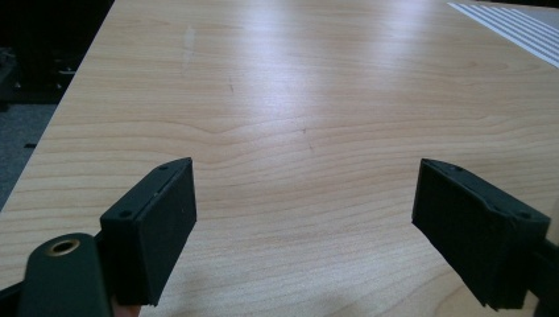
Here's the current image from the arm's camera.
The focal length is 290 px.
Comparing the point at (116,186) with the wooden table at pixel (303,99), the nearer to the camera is the point at (116,186).
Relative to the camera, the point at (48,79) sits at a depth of 1.145m.
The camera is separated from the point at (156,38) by 0.247m.
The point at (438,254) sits 0.138m from the camera.
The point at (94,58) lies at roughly 0.212m from the camera.
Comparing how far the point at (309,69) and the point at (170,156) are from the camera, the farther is the point at (309,69).
